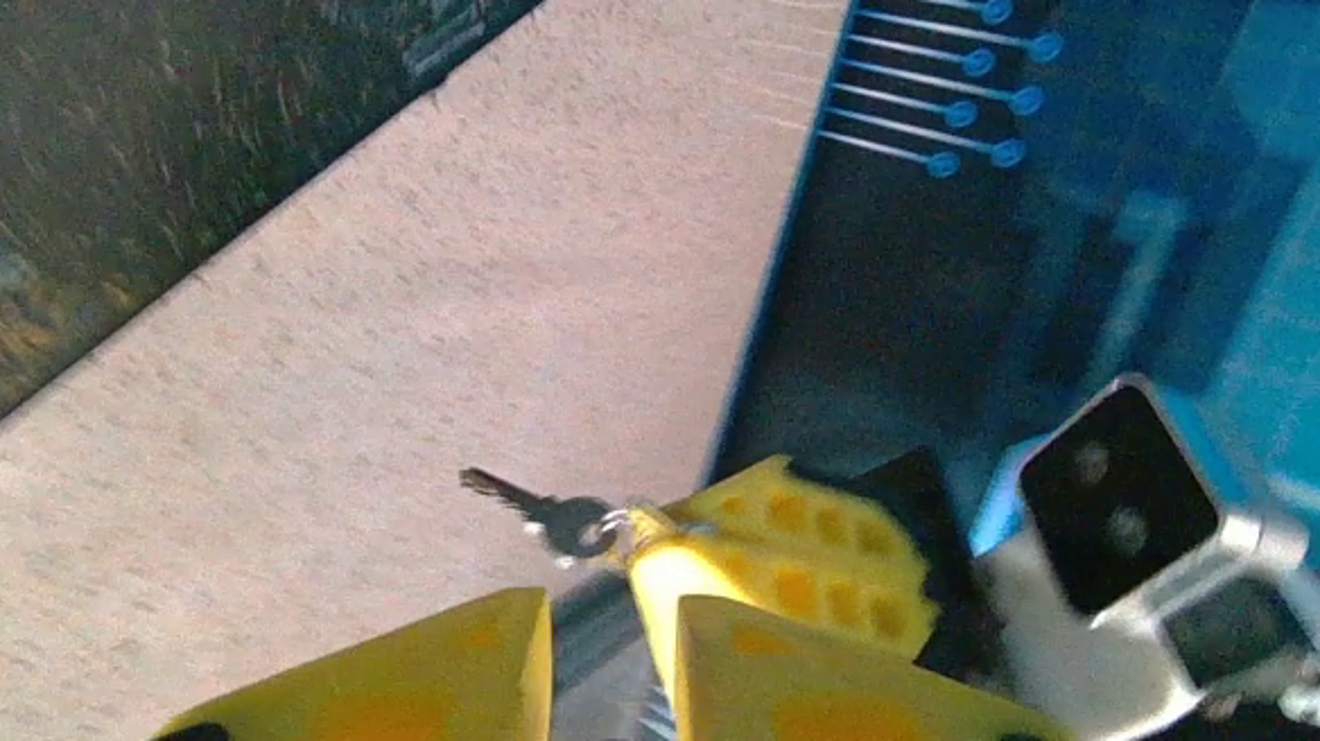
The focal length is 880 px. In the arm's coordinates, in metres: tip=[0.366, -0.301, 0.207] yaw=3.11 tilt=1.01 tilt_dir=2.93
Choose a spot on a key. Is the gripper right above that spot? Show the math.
Key: at (577, 525)
Where the gripper would land: (56, 317)
Gap right in the picture ≈ 0.053 m
Gap up in the picture ≈ -0.059 m
Picture right, in the arm's axes = (cos(yaw), sin(yaw)) = (cos(3.11), sin(3.11)) = (-1.000, 0.032)
Picture up, in the arm's axes = (-sin(yaw), cos(yaw)) = (-0.032, -1.000)
Move = gap right * picture right + gap up * picture up = 0.053 * (-1.000, 0.032) + (-0.059) * (-0.032, -1.000) = (-0.051, 0.061) m
Target = tip + move = (0.366, -0.301) + (-0.051, 0.061) = (0.315, -0.240) m
Distance to move = sqrt((-0.051)^2 + 0.061^2) = 0.080 m
Lined up (within 0.02 m)? 0.080 >= 0.02, so no
